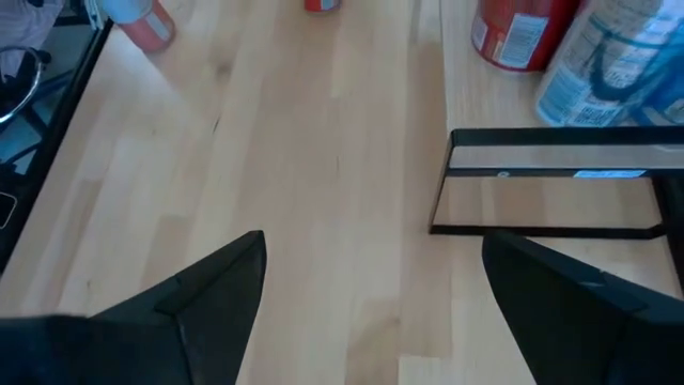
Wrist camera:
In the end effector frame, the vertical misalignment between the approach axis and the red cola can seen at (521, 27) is 7.6 cm up.
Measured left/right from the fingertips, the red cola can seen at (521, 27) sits 9.4 cm to the right.
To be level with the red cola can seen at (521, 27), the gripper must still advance 12.5 cm.
